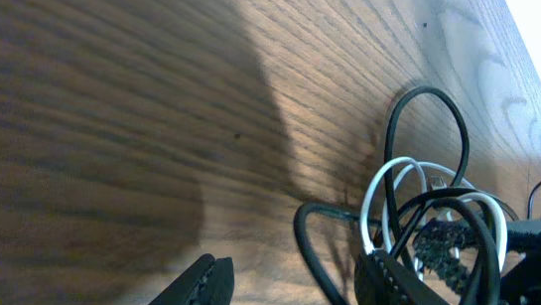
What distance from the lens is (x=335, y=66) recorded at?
0.15m

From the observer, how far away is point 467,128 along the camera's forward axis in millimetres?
271

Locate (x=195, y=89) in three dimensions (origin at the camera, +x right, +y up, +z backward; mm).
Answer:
(-24, 20, -107)

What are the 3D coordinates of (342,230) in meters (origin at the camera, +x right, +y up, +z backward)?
(0.037, -0.040, -0.161)

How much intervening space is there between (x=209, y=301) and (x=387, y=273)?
1.74 inches

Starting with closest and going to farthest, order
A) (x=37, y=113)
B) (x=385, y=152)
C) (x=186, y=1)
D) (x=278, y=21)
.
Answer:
(x=37, y=113)
(x=186, y=1)
(x=278, y=21)
(x=385, y=152)

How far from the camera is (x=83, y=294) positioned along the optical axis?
0.291ft

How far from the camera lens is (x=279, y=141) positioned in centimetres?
13.1

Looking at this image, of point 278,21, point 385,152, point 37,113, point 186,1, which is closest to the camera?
point 37,113

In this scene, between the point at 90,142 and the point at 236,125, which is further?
the point at 236,125

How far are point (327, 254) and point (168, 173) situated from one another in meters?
0.09

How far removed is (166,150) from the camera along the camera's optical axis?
0.334ft

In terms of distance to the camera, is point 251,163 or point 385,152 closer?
point 251,163

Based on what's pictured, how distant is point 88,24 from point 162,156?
0.04 meters

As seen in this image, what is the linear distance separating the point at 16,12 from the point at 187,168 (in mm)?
57

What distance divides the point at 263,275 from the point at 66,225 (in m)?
0.07

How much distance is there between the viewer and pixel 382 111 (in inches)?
7.13

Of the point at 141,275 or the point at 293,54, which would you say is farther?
the point at 293,54

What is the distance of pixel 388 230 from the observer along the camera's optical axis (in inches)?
6.93

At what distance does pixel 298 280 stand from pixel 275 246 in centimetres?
2.3

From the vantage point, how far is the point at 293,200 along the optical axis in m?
0.14

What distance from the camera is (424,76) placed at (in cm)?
21.3

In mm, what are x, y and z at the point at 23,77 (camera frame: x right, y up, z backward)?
(-58, 18, -79)
